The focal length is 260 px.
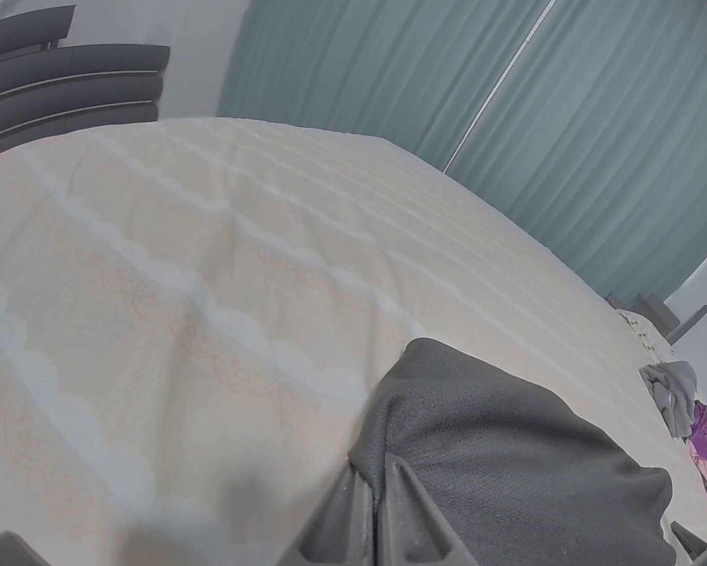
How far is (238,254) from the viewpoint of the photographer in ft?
0.522

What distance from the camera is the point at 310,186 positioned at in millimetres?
294

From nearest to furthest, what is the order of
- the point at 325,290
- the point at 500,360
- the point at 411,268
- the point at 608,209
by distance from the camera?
the point at 325,290 < the point at 500,360 < the point at 411,268 < the point at 608,209

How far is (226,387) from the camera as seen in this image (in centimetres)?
9.5

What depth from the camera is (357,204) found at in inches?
12.15

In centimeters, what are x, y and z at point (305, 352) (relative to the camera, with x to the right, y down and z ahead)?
(-2.4, 3.3, 12.5)

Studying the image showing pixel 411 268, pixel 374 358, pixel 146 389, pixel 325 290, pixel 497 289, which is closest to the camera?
pixel 146 389

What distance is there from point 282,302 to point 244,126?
1.382 feet

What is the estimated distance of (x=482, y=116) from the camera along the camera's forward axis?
1.169m

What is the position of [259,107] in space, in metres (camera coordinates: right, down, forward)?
(-0.622, -1.165, 1.571)

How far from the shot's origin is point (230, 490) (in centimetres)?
6.6

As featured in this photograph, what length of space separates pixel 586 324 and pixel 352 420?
22.73 inches

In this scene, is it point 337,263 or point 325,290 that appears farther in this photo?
point 337,263

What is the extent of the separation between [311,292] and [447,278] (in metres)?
0.156

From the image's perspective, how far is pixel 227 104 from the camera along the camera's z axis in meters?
1.634

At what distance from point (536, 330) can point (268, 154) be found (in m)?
0.402

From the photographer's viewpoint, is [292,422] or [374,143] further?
[374,143]

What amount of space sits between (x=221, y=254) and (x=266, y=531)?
142 mm

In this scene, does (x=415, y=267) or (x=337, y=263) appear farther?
(x=415, y=267)

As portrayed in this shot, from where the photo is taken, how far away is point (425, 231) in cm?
33.9

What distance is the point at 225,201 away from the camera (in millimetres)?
200

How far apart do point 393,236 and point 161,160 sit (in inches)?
9.54

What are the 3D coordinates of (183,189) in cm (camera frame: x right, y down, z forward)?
(-13.6, -7.8, 19.1)
